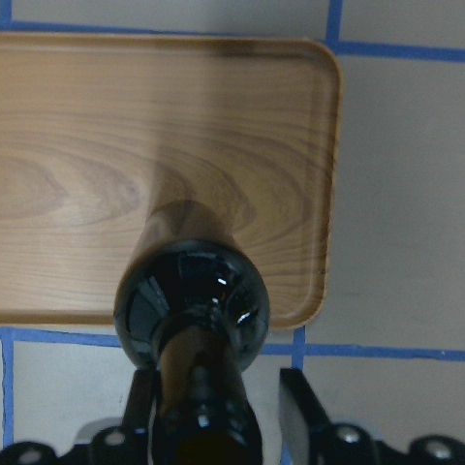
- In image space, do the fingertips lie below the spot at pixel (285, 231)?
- Yes
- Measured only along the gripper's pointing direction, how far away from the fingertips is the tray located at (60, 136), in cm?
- 19.3 cm
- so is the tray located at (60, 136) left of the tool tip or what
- Yes
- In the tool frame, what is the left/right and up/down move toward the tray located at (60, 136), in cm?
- Left: 10.6 cm, up: 11.2 cm
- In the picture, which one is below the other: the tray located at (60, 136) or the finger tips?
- The finger tips
